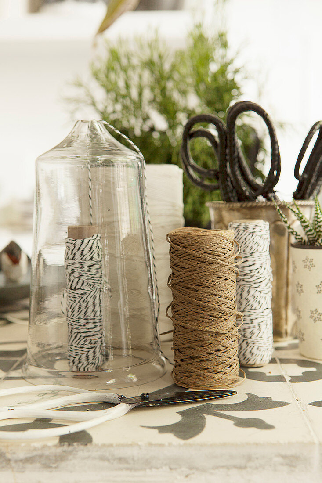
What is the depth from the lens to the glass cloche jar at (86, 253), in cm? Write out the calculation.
Opposite edges: (100, 120), (84, 389)
Actual span parallel to the image plane ~ 26.4 cm
Span in pixels = sqrt((100 - 84)**2 + (389 - 120)**2) = 269 px
Focal length ~ 430 px
Depth = focal length * actual span / span in pixels = 430 * 26.4 / 269 = 42.2 cm
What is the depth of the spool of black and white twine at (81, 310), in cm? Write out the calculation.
Opposite edges: (83, 237), (87, 371)
Actual span parallel to the image plane ~ 12.7 cm
Span in pixels = sqrt((87 - 83)**2 + (371 - 237)**2) = 134 px
Depth = focal length * actual span / span in pixels = 430 * 12.7 / 134 = 40.8 cm
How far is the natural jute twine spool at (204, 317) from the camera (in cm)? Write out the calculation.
Opposite edges: (201, 229), (208, 389)
Actual span parallel to the image plane ~ 14.4 cm
Span in pixels = sqrt((208 - 201)**2 + (389 - 229)**2) = 160 px
Depth = focal length * actual span / span in pixels = 430 * 14.4 / 160 = 38.7 cm
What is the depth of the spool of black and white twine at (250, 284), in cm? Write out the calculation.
Opposite edges: (248, 219), (259, 366)
Actual span parallel to the image plane ~ 15.1 cm
Span in pixels = sqrt((259 - 248)**2 + (366 - 219)**2) = 147 px
Depth = focal length * actual span / span in pixels = 430 * 15.1 / 147 = 44.2 cm
